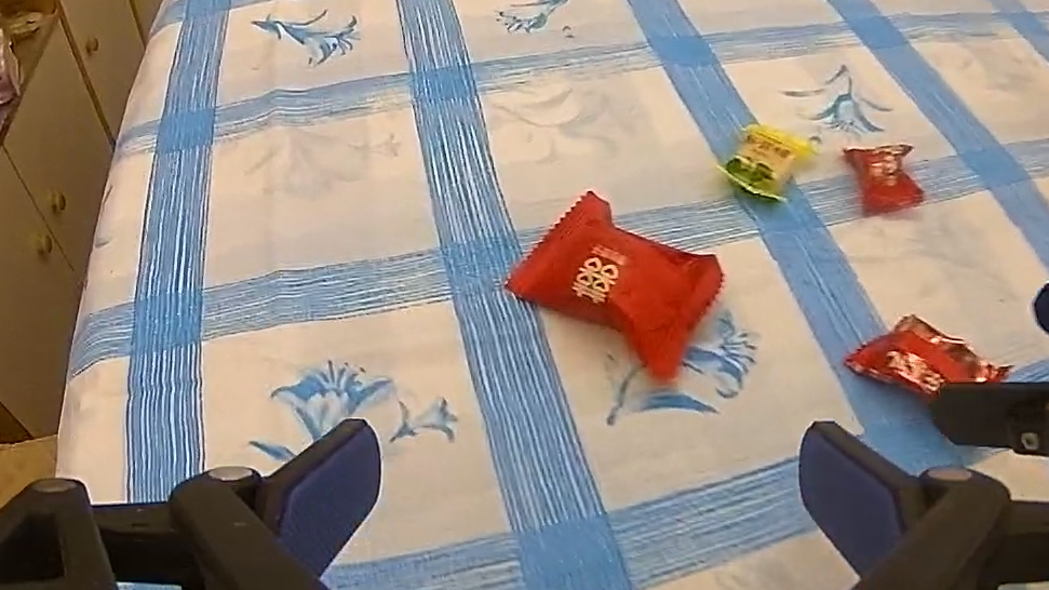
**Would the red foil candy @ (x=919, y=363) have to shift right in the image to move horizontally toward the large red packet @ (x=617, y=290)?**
no

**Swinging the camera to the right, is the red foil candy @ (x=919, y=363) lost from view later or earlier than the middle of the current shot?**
later

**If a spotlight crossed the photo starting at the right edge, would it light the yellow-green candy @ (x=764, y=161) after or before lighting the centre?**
before

